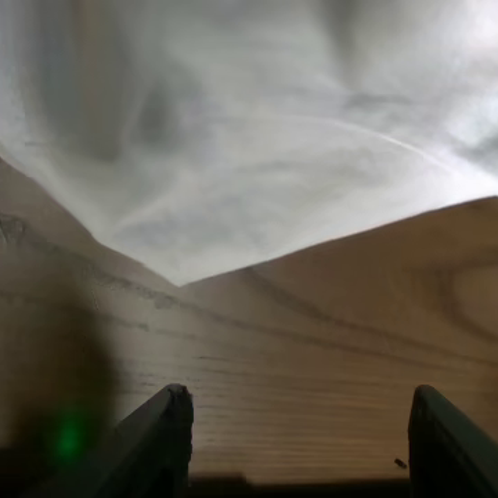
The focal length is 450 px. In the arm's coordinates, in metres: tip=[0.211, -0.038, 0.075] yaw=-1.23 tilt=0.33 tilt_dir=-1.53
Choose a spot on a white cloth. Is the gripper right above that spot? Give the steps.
White cloth: at (240, 129)
Going straight down, the gripper lands at: (223, 235)
Gap right in the picture ≈ 0.008 m
Gap up in the picture ≈ 0.037 m
Picture right, in the arm's axes = (cos(yaw), sin(yaw)) = (cos(-1.23), sin(-1.23)) = (0.334, -0.942)
Picture up, in the arm's axes = (-sin(yaw), cos(yaw)) = (0.942, 0.334)
Move = gap right × picture right + gap up × picture up = 0.008 × (0.334, -0.942) + 0.037 × (0.942, 0.334) = (0.038, 0.005) m
New position = tip + move = (0.211, -0.038) + (0.038, 0.005) = (0.249, -0.033) m
Length of the move = √(0.038² + 0.005²) = 0.038 m
Lined up (within 0.02 m)? 0.038 ≥ 0.02, so no
